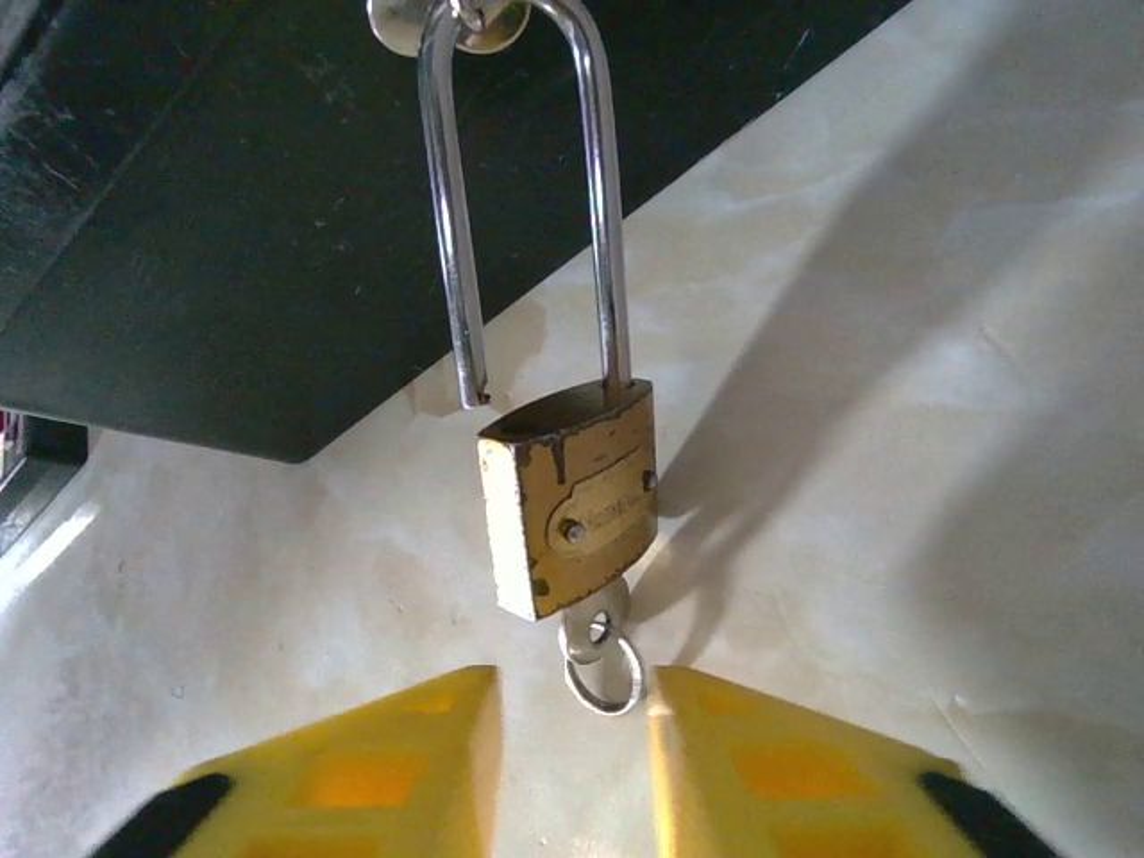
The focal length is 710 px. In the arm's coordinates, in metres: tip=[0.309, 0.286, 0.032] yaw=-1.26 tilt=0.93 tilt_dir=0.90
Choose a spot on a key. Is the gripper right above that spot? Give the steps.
Key: pixel (596, 647)
Where the gripper would land: (657, 692)
Offset right in the image ≈ -0.009 m
Offset up in the image ≈ 0.007 m
Image right, in the arm's axes = (cos(yaw), sin(yaw)) = (cos(-1.26), sin(-1.26)) = (0.306, -0.952)
Image up, in the arm's axes = (-sin(yaw), cos(yaw)) = (0.952, 0.306)
Move = offset right × image right + offset up × image up = -0.009 × (0.306, -0.952) + 0.007 × (0.952, 0.306) = (0.004, 0.011) m
Goal = tip + move = (0.309, 0.286) + (0.004, 0.011) = (0.313, 0.297) m
Length of the move = √(0.004² + 0.011²) = 0.012 m
Lined up (within 0.02 m)? 0.012 < 0.02, so yes
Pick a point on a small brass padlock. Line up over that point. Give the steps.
Small brass padlock: pixel (569, 510)
Where the gripper would land: (657, 692)
Offset right in the image ≈ 0.004 m
Offset up in the image ≈ 0.025 m
Image right, in the arm's axes = (cos(yaw), sin(yaw)) = (cos(-1.26), sin(-1.26)) = (0.306, -0.952)
Image up, in the arm's axes = (-sin(yaw), cos(yaw)) = (0.952, 0.306)
Move = offset right × image right + offset up × image up = 0.004 × (0.306, -0.952) + 0.025 × (0.952, 0.306) = (0.025, 0.004) m
Goal = tip + move = (0.309, 0.286) + (0.025, 0.004) = (0.334, 0.290) m
Length of the move = √(0.025² + 0.004²) = 0.025 m
Lined up before the move (within 0.02 m)? 0.025 ≥ 0.02, so no
